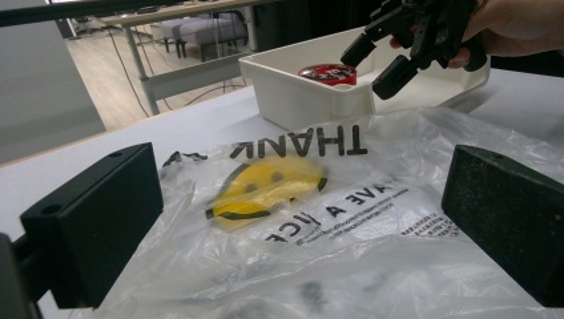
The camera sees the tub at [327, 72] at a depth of 308 mm.
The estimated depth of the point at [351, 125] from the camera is 262 mm.
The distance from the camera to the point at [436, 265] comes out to 180 mm.
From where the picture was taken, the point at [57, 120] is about 1299 mm away.
